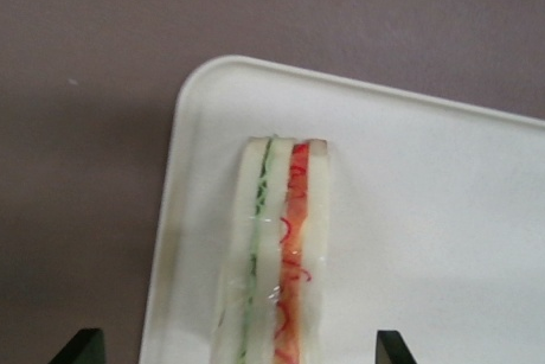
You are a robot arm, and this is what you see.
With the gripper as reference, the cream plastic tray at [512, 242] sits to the right.
